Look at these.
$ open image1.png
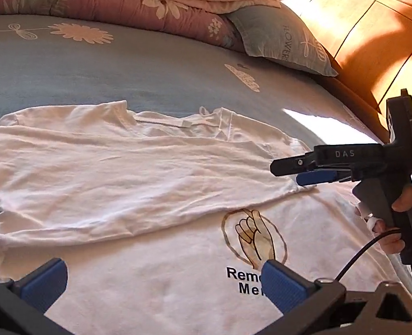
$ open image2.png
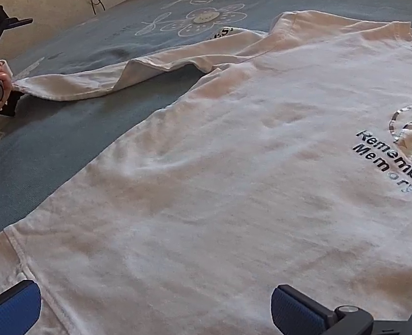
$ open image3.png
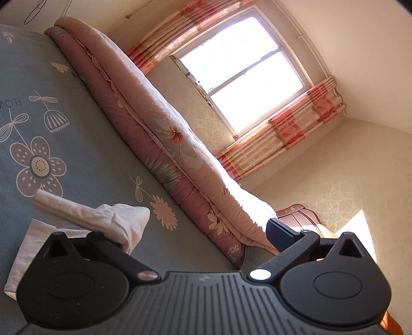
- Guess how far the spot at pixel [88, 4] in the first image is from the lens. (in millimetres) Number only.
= 647
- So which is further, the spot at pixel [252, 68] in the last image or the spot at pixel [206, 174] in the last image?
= spot at pixel [252, 68] in the last image
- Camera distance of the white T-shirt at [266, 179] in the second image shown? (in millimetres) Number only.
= 234
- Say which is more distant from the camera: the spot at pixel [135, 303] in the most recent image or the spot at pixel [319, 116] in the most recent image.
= spot at pixel [319, 116] in the most recent image
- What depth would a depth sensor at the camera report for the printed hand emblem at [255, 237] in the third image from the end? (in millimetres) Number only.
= 299
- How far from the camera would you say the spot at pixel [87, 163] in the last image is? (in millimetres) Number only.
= 480
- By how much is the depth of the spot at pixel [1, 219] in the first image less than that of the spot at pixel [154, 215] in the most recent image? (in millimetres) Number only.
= 454
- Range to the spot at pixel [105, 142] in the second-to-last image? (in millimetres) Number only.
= 342
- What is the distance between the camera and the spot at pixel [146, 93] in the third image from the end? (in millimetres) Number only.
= 449
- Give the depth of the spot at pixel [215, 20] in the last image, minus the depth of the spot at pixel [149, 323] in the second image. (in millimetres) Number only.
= 1610
